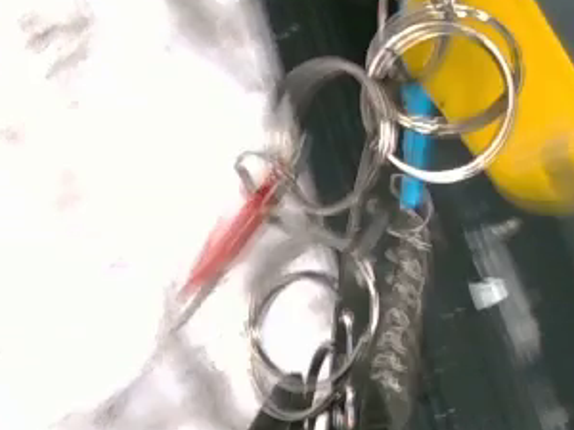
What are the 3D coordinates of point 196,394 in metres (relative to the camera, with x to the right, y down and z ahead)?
(-0.043, 0.085, 0.354)

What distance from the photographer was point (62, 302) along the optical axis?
0.358 metres

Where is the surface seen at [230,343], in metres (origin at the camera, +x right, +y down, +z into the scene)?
(-0.027, 0.063, 0.368)

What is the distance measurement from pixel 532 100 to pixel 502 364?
0.302m

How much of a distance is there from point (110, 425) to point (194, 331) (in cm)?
5.9

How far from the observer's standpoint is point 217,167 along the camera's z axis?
16.09 inches

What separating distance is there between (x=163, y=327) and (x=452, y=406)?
0.508 feet

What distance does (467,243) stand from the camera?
0.428m

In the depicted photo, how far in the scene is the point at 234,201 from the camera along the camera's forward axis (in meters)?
0.402

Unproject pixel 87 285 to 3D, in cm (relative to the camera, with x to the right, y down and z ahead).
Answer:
(-9.4, 3.4, 36.5)

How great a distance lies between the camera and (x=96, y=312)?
1.181 ft

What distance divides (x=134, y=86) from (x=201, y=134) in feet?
0.141

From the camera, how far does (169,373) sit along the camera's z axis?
355 mm

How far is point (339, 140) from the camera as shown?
16.94 inches

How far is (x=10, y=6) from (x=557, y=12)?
1.152ft

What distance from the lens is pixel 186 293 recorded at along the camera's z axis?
374 mm

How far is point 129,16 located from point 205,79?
5.4cm

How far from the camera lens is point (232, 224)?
0.384 metres
